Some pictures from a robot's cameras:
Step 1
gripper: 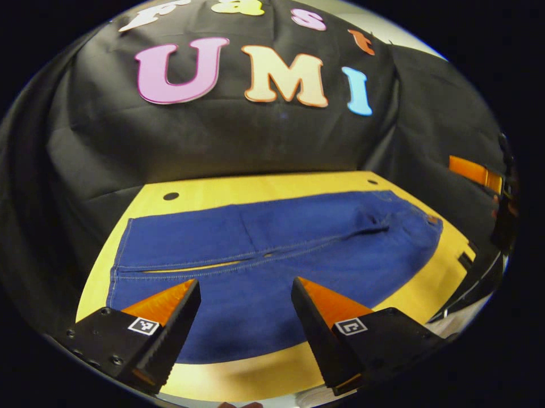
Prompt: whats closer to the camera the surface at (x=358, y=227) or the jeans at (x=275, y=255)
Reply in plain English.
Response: Looking at the surface at (x=358, y=227) and the jeans at (x=275, y=255), what sits nearer the lens is the jeans at (x=275, y=255).

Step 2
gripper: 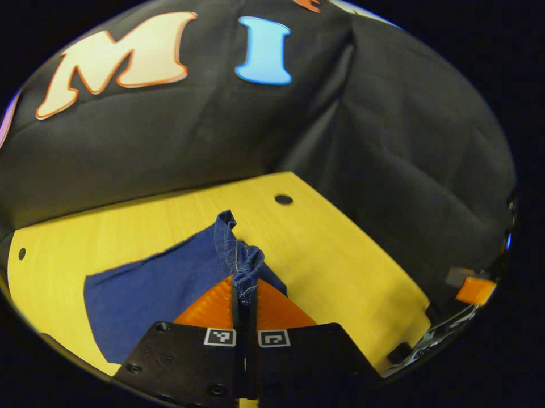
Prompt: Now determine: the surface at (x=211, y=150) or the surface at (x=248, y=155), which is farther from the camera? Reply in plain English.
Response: Of the pair the surface at (x=211, y=150) and the surface at (x=248, y=155), the one farther out is the surface at (x=248, y=155).

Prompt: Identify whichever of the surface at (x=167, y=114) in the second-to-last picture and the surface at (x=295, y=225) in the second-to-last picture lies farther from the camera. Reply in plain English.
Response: Given the surface at (x=167, y=114) in the second-to-last picture and the surface at (x=295, y=225) in the second-to-last picture, the farther one from the lens is the surface at (x=167, y=114) in the second-to-last picture.

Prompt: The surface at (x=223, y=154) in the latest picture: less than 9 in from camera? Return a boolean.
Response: False

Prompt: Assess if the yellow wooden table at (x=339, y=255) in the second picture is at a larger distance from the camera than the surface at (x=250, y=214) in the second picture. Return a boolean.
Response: False

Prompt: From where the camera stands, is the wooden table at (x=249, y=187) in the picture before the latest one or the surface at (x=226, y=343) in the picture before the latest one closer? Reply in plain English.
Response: Depth-wise, of the wooden table at (x=249, y=187) in the picture before the latest one and the surface at (x=226, y=343) in the picture before the latest one, the nearer is the surface at (x=226, y=343) in the picture before the latest one.

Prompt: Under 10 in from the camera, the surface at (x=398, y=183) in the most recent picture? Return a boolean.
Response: False

